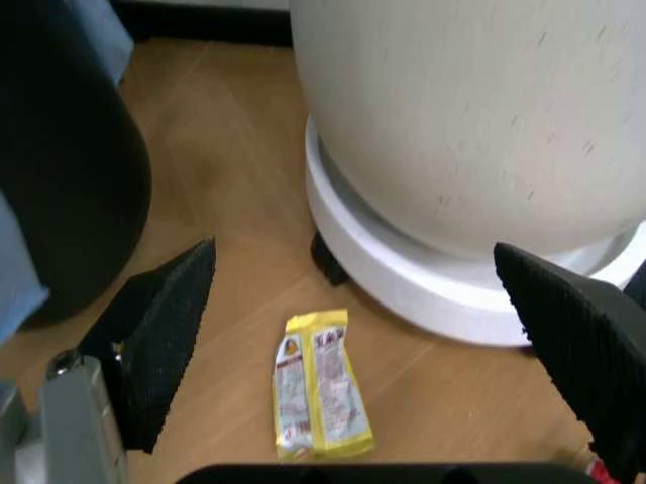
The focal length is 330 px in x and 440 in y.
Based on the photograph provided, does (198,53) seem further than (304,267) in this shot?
Yes

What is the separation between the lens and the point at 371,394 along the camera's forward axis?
410 mm

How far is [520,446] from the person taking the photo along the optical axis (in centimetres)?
37.4

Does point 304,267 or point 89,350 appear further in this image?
point 304,267

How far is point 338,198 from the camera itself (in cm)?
40.6

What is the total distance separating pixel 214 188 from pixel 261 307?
0.22 m

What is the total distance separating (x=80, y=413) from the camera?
0.06 metres

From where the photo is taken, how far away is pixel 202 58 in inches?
32.54

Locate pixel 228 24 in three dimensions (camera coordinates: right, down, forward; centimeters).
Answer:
(-22.3, -41.3, 81.4)

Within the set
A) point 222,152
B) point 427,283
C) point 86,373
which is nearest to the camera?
point 86,373

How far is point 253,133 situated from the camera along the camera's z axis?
0.68 m

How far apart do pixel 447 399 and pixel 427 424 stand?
36 mm

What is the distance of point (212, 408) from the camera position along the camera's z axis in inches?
16.19

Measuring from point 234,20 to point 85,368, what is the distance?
87.2 cm

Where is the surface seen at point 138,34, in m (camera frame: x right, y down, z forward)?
(-0.480, -0.423, 0.870)

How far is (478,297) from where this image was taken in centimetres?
34.0

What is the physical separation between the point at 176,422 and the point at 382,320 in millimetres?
285

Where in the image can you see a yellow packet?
(317,394)
